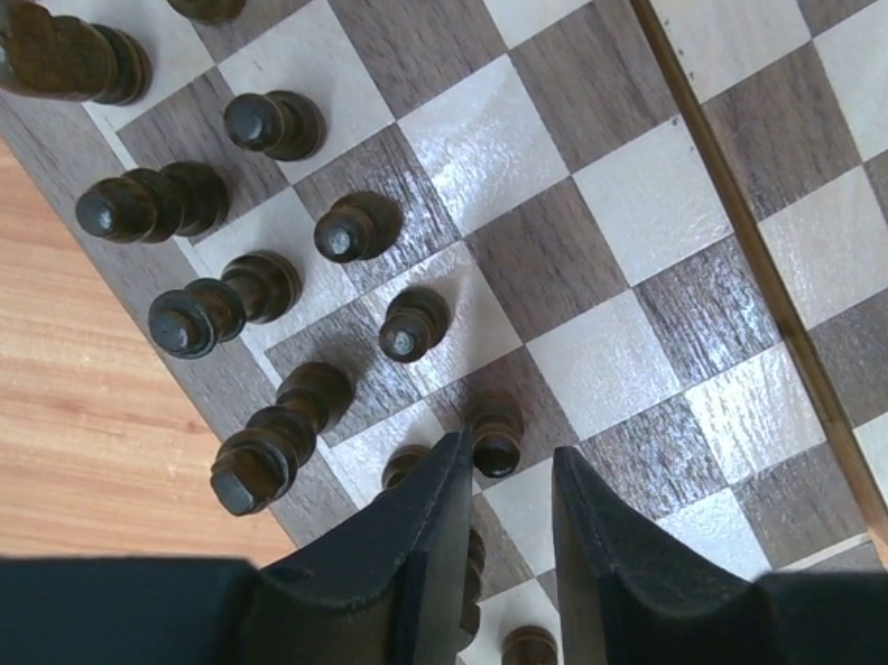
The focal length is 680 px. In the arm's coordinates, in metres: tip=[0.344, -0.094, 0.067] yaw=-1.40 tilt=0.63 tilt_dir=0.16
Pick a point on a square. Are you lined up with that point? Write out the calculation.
Square: pixel (648, 190)
Spot straight below the gripper: (508, 452)
Error right in the picture ≈ 0.031 m
Error up in the picture ≈ 0.058 m
Picture right, in the arm's axes = (cos(yaw), sin(yaw)) = (cos(-1.40), sin(-1.40)) = (0.170, -0.985)
Picture up, in the arm's axes = (-sin(yaw), cos(yaw)) = (0.985, 0.170)
Move = error right · picture right + error up · picture up = 0.031 · (0.170, -0.985) + 0.058 · (0.985, 0.170) = (0.062, -0.021) m
New position = tip + move = (0.344, -0.094) + (0.062, -0.021) = (0.406, -0.115) m
Distance to move = √(0.062² + (-0.021)²) = 0.065 m
Lined up (within 0.02 m)? 0.065 ≥ 0.02, so no
